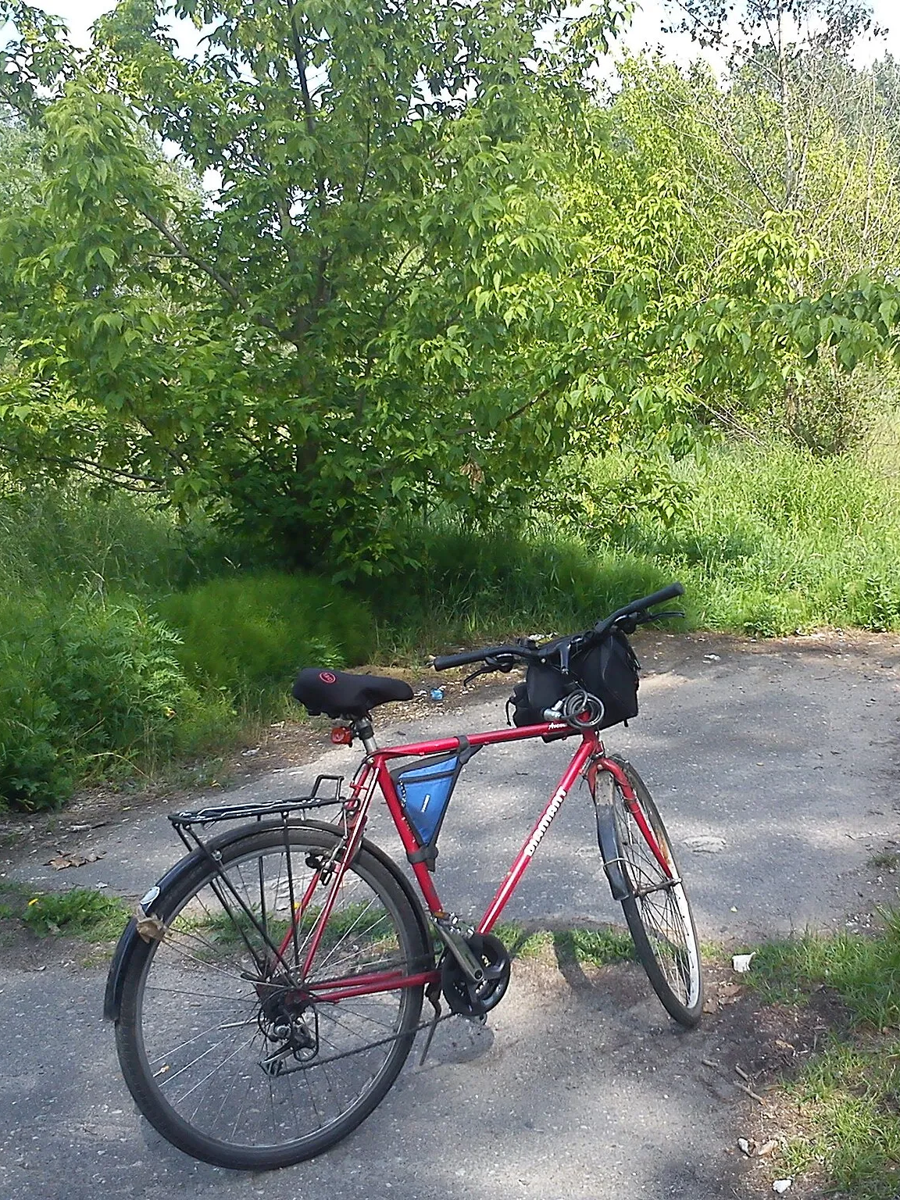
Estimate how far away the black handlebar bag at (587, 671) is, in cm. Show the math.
Edge pixels: (510, 718), (639, 666)
True size: about 39.4 cm
Size in the image = sqrt((639 - 510)^2 + (718 - 666)^2) = 139 px
Focal length: about 1260 px
Depth = focal length * true size / size in the image = 1260 * 39.4 / 139 = 357.2 cm
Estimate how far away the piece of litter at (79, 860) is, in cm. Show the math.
Edge pixels: (47, 864), (103, 854)
True size: about 24.0 cm
Size in the image = sqrt((103 - 47)^2 + (864 - 854)^2) = 57 px
Depth = focal length * true size / size in the image = 1260 * 24.0 / 57 = 530.5 cm
